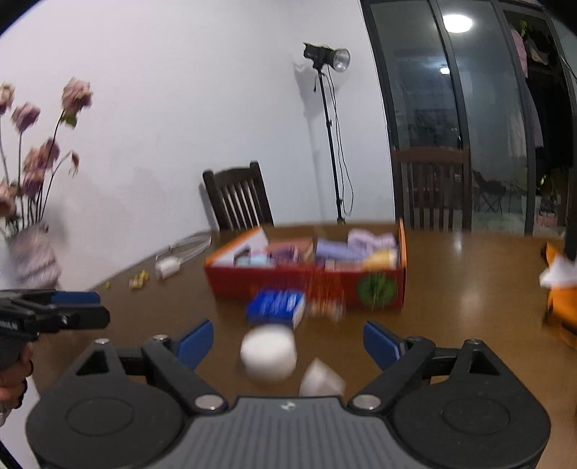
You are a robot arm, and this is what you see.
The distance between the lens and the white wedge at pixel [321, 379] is 22 cm.
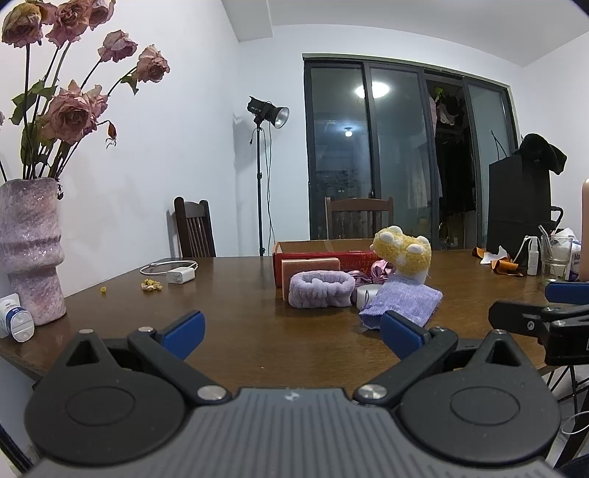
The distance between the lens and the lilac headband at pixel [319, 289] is 40 cm.
